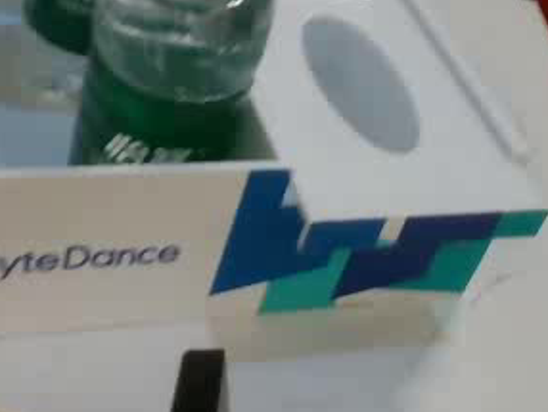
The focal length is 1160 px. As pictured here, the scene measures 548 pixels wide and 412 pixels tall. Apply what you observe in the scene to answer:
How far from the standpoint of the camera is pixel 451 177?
430 mm

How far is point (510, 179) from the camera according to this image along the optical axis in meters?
0.437

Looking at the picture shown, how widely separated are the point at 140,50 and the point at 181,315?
0.116 metres

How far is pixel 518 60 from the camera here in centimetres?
64.4

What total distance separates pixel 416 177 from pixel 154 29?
0.115 metres

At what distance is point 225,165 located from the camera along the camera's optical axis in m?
0.393

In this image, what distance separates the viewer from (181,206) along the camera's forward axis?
1.305 ft

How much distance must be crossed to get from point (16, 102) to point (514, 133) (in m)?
0.216

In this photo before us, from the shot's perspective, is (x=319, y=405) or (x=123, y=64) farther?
(x=319, y=405)

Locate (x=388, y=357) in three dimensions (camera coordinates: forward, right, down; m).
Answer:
(0.464, 0.045, 0.060)

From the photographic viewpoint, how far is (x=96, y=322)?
0.433m

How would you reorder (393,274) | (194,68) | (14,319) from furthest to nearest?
(393,274) > (14,319) > (194,68)

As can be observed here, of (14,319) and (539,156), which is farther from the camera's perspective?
(539,156)

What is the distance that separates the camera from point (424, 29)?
1.632 feet

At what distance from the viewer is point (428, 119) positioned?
453mm

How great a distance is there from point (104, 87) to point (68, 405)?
113 millimetres

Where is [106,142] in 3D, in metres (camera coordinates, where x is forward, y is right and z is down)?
(0.407, -0.059, -0.022)

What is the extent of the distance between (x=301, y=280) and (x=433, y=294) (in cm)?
6.8

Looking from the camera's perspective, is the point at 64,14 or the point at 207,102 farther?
the point at 64,14

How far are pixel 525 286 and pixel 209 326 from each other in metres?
0.151

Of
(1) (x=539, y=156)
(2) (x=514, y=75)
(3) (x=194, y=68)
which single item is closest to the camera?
(3) (x=194, y=68)

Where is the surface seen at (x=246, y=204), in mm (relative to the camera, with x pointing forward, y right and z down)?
(407, -10, -1)

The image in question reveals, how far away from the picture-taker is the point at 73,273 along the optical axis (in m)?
0.407
